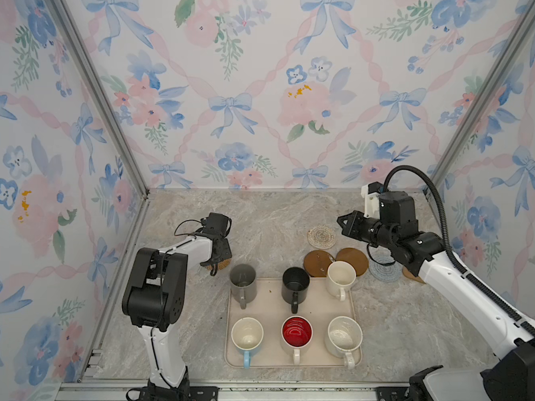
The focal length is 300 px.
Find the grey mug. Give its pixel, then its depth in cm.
(242, 276), 88.3 cm
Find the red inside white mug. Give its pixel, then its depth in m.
(297, 331), 0.854 m
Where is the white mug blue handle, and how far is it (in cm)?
(247, 334), 84.4 cm
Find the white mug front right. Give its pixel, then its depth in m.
(344, 334), 0.853 m
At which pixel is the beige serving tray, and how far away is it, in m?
(320, 307), 0.918 m
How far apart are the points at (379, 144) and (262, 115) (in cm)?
44.6
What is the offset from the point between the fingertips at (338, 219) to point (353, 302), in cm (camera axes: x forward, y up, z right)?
11.0, -25.5, 7.2
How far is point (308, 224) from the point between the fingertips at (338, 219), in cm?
32.5
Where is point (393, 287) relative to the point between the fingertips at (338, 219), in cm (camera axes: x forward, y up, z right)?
15.1, -21.8, 21.2
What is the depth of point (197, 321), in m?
0.89
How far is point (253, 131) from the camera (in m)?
1.06
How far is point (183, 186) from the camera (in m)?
1.25
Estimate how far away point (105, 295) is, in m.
0.99
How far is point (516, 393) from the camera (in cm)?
41.6
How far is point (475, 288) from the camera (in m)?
0.48
